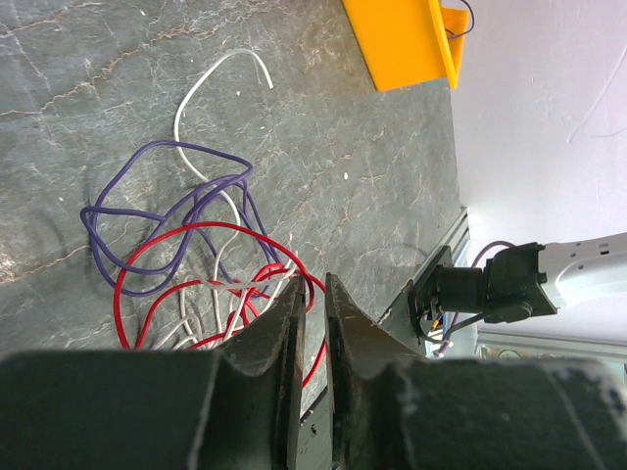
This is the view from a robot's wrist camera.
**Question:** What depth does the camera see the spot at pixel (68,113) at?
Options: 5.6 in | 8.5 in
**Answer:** 5.6 in

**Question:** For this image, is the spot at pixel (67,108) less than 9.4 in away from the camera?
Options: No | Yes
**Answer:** Yes

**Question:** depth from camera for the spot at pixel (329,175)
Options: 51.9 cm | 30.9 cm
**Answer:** 30.9 cm

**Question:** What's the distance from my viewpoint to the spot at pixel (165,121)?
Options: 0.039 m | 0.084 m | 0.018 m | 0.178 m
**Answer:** 0.178 m

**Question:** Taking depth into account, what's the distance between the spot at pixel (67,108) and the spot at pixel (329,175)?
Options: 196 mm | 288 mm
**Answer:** 196 mm

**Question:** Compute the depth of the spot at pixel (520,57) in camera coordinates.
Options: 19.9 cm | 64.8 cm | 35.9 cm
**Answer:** 64.8 cm

